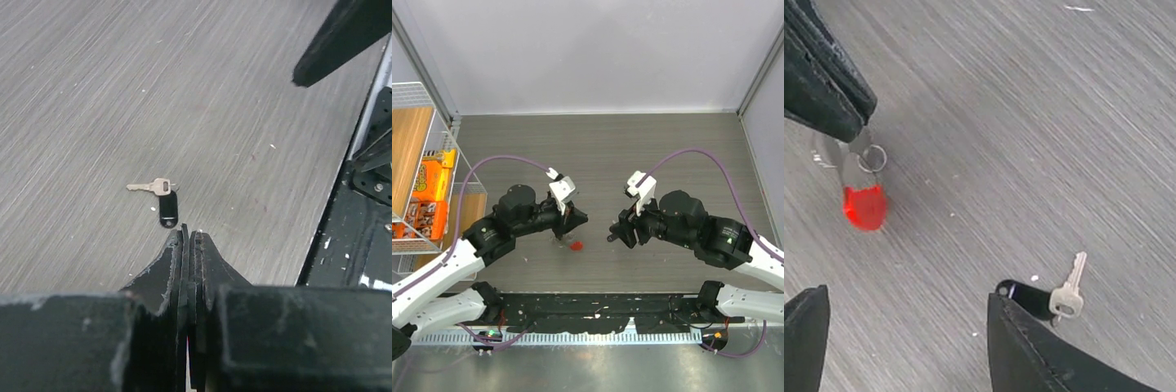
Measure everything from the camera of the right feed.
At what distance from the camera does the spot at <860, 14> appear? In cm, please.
47.5 cm.
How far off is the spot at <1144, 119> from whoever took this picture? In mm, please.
Its depth is about 444 mm.
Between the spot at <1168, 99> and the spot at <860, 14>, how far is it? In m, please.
It comes to 0.273 m.
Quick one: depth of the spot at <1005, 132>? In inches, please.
17.3 in from the camera.
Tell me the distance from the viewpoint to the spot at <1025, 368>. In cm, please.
9.7 cm from the camera.
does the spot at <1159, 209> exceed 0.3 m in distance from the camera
Yep
